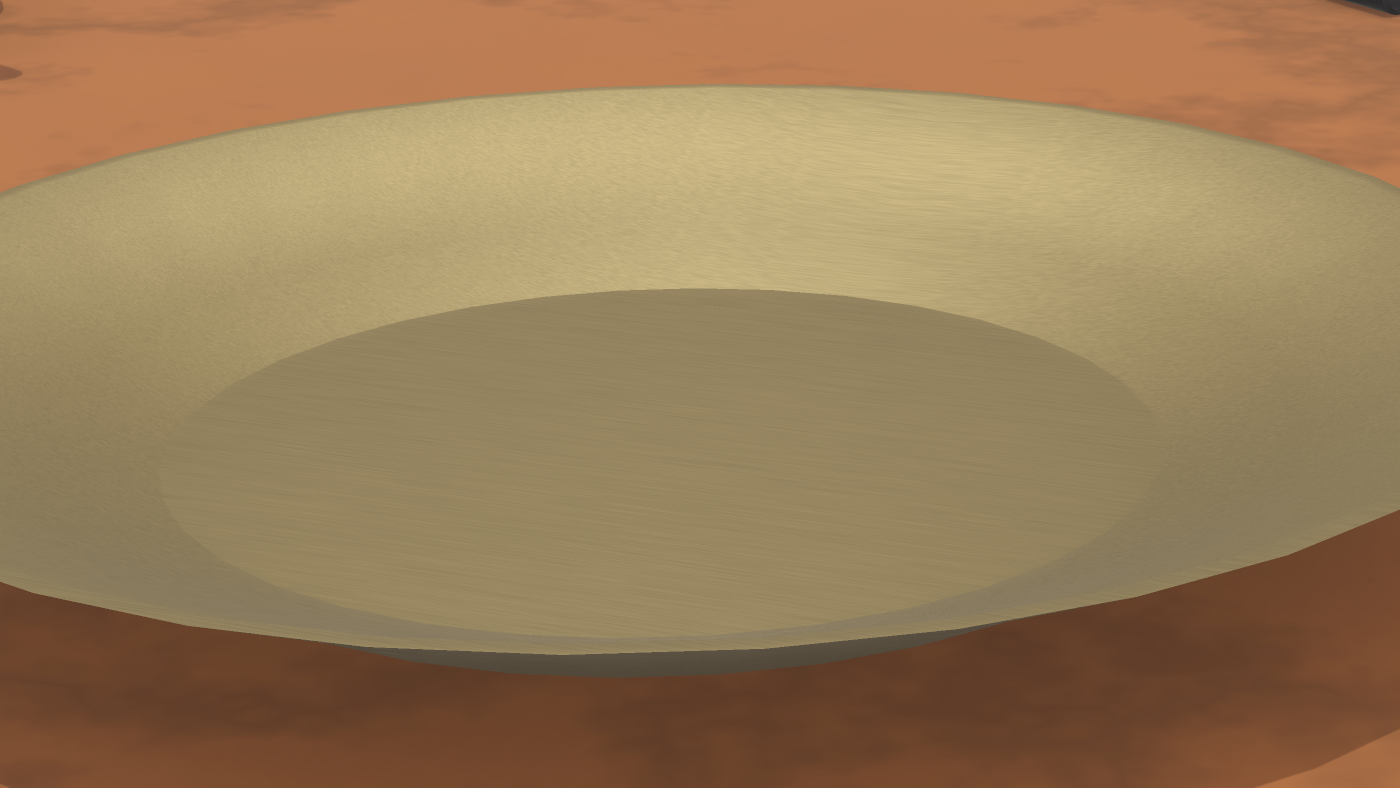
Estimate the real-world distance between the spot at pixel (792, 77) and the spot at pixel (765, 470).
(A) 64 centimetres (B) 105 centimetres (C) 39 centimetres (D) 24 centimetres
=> D
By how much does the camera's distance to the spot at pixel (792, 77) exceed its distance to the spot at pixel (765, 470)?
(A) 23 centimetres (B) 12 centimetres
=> A
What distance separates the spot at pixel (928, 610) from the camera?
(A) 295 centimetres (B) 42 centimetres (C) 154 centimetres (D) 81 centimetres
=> B
